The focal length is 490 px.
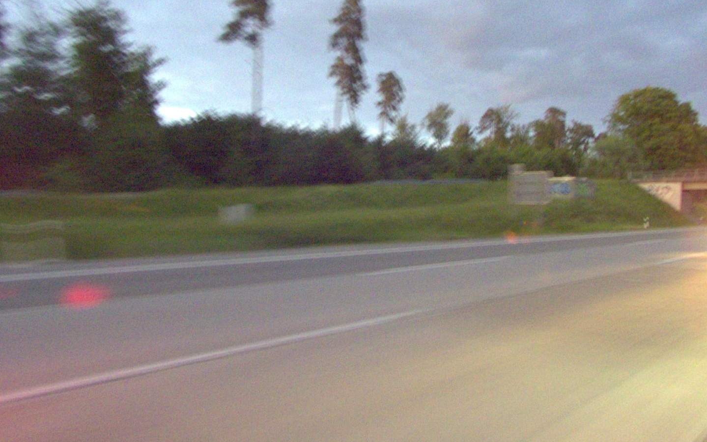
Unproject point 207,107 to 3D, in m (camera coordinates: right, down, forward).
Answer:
(-17.71, -13.25, 57.92)

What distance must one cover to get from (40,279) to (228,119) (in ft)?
171

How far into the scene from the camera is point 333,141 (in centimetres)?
5818

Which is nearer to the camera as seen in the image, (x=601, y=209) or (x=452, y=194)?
(x=601, y=209)

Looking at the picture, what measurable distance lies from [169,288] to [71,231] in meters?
10.5

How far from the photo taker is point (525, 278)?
10932mm

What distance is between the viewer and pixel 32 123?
44735 mm

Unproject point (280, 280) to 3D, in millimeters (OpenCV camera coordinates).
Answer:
(-1571, 1228, 10433)

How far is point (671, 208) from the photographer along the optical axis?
66918 mm

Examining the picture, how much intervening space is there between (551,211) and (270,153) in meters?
33.0

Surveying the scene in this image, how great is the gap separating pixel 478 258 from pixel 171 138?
165ft

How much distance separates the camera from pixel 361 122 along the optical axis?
250 feet

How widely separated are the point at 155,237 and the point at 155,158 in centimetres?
3060

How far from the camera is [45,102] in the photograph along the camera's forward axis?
43.2m

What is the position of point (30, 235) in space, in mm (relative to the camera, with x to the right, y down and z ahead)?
(-11106, 488, 16270)

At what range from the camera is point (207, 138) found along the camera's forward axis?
5387cm

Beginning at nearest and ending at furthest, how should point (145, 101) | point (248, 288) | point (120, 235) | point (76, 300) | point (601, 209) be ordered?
1. point (76, 300)
2. point (248, 288)
3. point (120, 235)
4. point (601, 209)
5. point (145, 101)

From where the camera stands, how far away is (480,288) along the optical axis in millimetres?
9652

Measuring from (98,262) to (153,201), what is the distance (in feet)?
71.6

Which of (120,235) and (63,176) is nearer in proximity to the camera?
(120,235)

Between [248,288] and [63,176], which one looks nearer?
[248,288]

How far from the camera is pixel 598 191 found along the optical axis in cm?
6586

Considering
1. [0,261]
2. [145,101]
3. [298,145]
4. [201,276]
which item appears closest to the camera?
[201,276]
